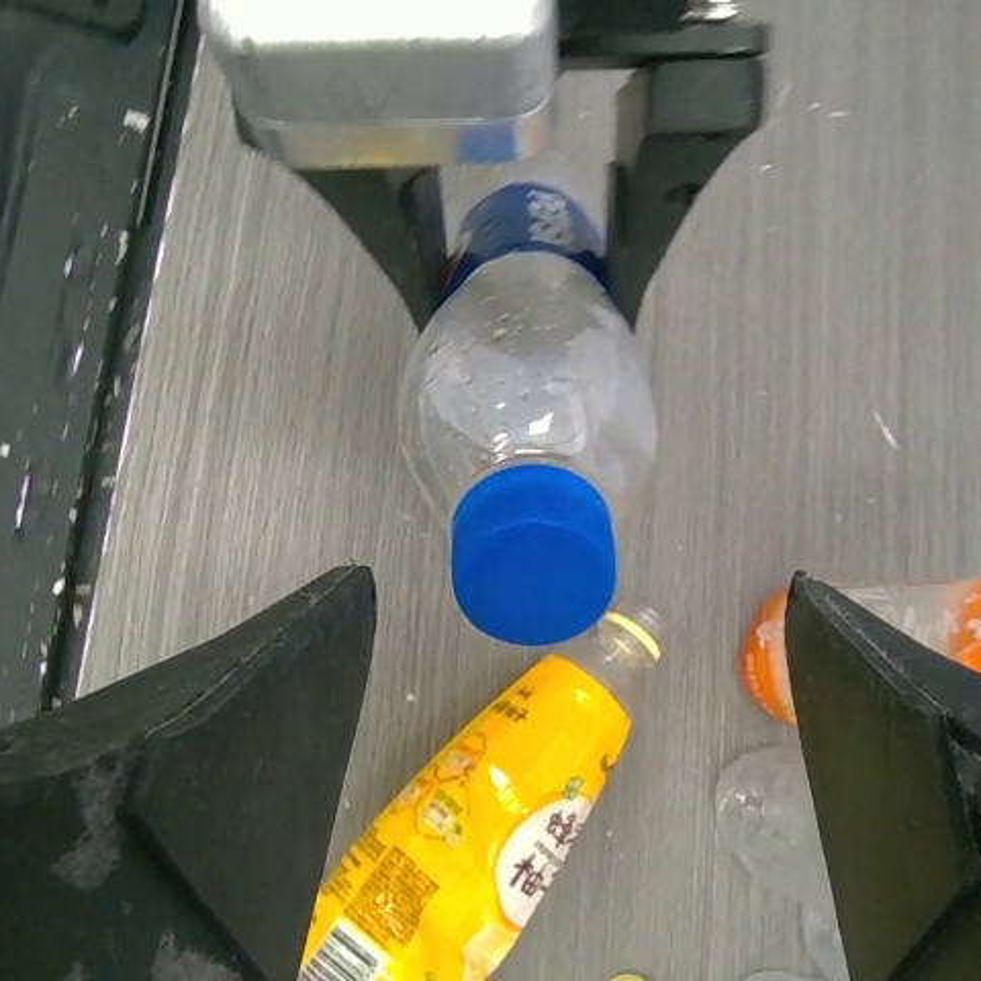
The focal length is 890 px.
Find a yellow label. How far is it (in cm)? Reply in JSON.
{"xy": [438, 883], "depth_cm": 31.8}
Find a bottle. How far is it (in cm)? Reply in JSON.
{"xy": [530, 428], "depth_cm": 18.3}
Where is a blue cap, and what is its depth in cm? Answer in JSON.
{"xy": [534, 540], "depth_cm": 15.1}
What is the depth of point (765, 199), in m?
0.482
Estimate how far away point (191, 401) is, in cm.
36.2
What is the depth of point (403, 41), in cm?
10.1
